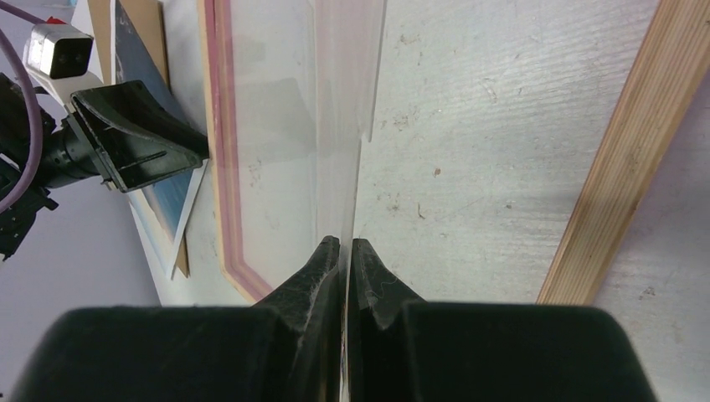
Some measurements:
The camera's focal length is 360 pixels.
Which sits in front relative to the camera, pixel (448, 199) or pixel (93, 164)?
That would be pixel (448, 199).
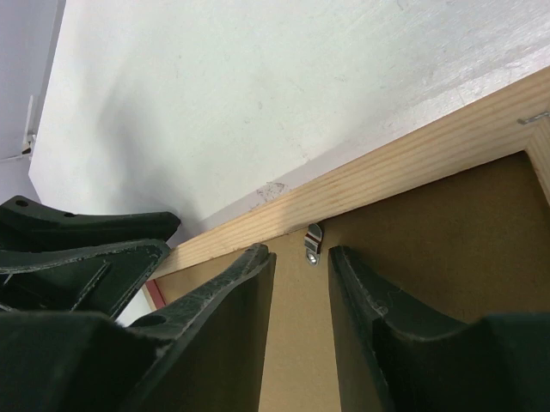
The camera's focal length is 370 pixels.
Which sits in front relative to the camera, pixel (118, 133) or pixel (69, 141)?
That would be pixel (118, 133).
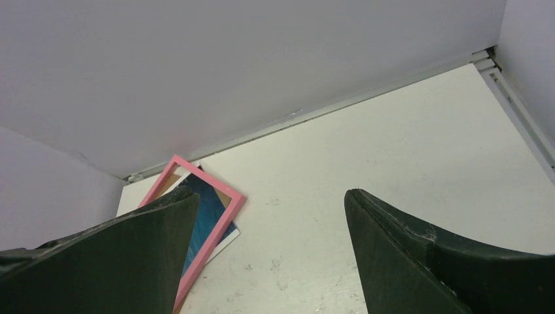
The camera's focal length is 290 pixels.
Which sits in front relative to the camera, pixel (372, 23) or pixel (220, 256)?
That would be pixel (372, 23).
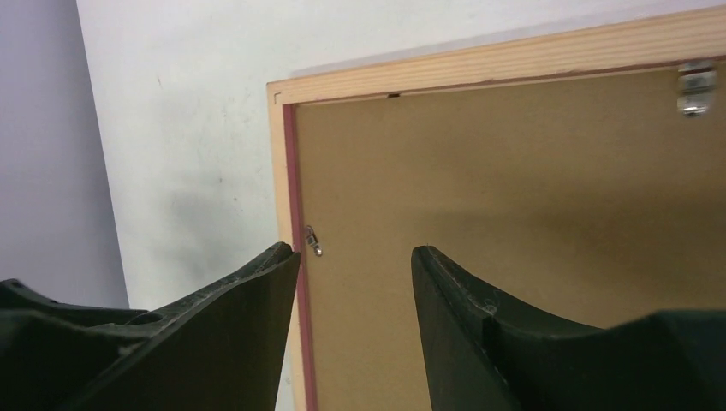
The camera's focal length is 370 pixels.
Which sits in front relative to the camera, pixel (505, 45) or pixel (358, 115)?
That would be pixel (505, 45).
